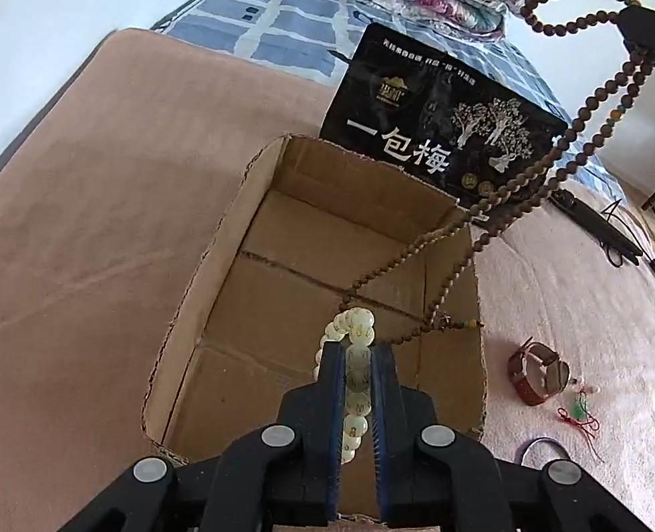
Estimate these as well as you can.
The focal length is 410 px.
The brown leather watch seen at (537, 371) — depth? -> 34.0 cm.
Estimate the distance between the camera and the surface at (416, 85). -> 35.5 cm.
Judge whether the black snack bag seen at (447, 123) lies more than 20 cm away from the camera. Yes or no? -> Yes.
